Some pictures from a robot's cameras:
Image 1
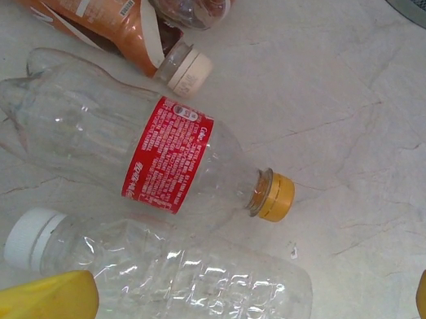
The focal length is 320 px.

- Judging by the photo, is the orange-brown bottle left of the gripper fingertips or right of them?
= left
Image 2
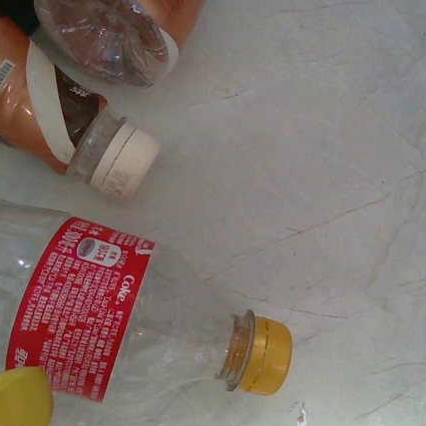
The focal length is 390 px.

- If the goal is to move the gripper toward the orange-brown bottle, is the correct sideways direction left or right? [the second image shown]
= left
